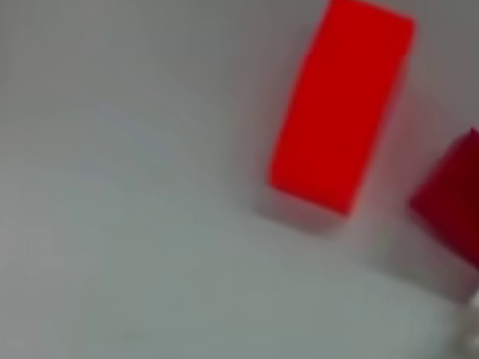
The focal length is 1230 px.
Query: depth of the red block @ (352, 67)
Measure in cm. Roughly is fine. Write numbers in words.
Result: twenty-one centimetres
Query: I'd like the real length of the red block @ (352, 67), please. Measure in cm. Roughly is fine. Write numbers in words.
Result: four centimetres
